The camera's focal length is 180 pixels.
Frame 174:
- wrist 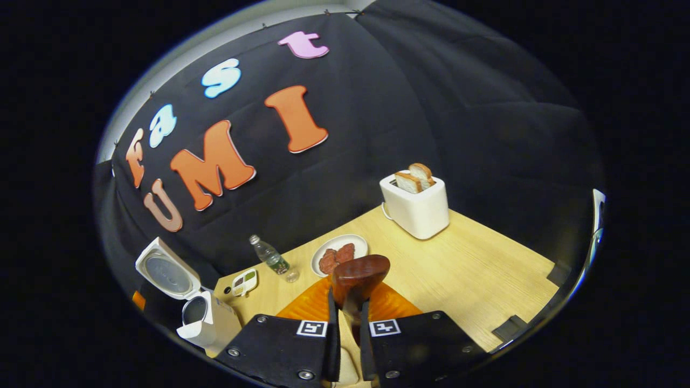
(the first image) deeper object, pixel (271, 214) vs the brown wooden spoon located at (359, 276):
pixel (271, 214)
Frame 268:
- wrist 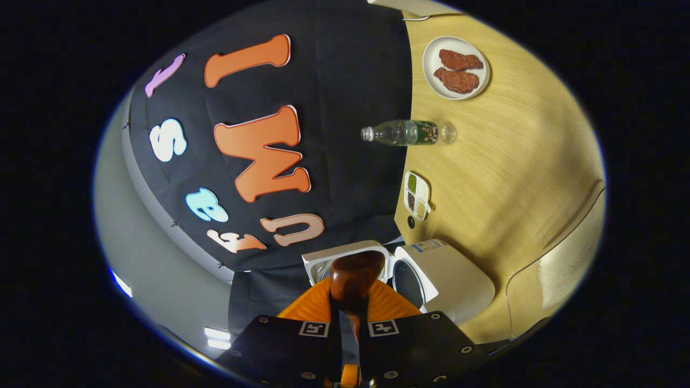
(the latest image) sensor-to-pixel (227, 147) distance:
46 centimetres
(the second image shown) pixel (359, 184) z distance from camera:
68 centimetres
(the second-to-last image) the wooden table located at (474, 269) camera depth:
27 centimetres
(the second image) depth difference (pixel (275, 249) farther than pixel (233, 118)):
45 centimetres
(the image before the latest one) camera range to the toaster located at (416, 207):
39 centimetres
